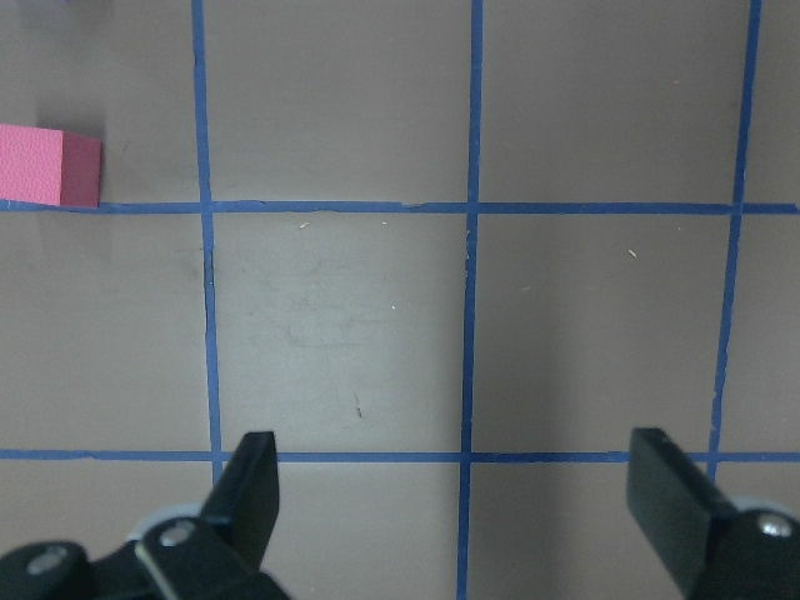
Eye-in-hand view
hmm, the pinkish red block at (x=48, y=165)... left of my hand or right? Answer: left
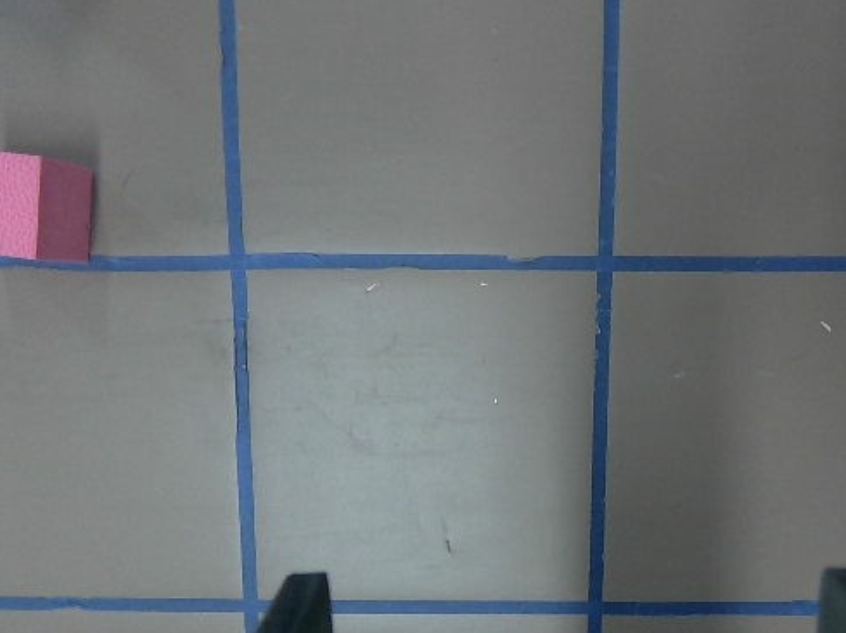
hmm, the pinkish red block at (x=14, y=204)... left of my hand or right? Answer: left
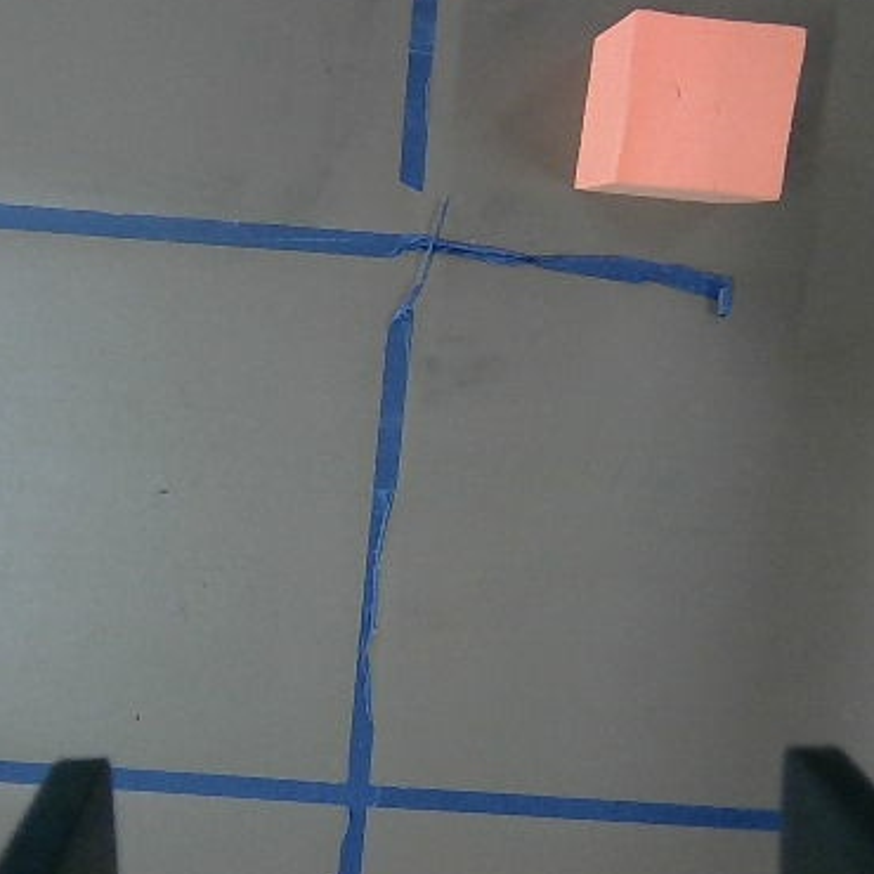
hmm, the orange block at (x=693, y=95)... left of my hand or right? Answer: right
